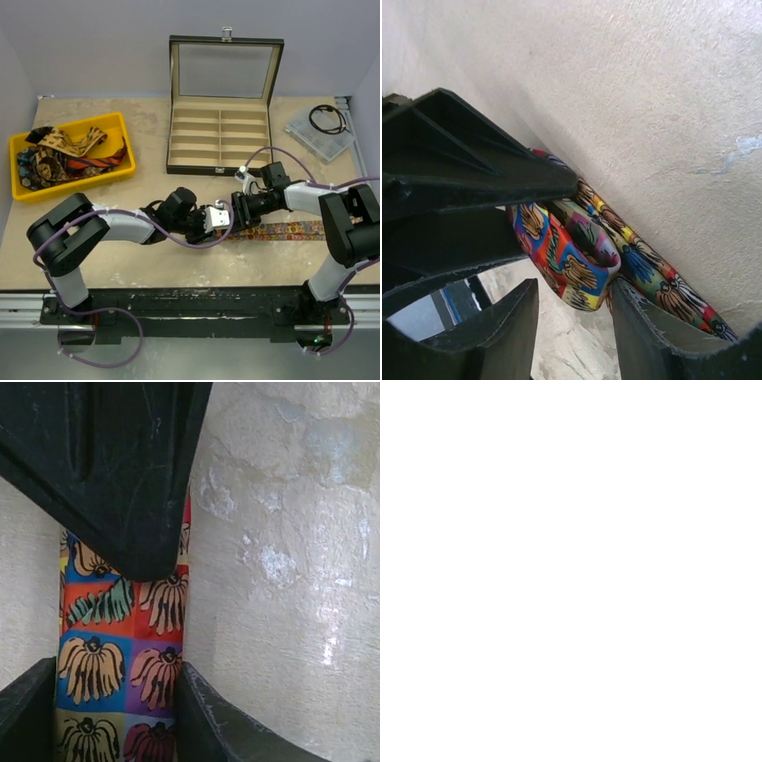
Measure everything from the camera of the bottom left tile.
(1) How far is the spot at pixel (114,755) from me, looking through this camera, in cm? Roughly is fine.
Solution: 12cm
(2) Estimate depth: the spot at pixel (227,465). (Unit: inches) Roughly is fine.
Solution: 6in
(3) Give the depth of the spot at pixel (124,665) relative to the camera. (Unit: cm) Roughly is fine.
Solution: 13cm
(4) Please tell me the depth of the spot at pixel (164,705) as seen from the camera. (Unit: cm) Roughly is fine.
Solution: 13cm
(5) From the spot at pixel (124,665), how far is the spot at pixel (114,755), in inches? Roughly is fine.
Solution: 1in
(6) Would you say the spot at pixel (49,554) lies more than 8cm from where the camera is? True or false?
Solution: True
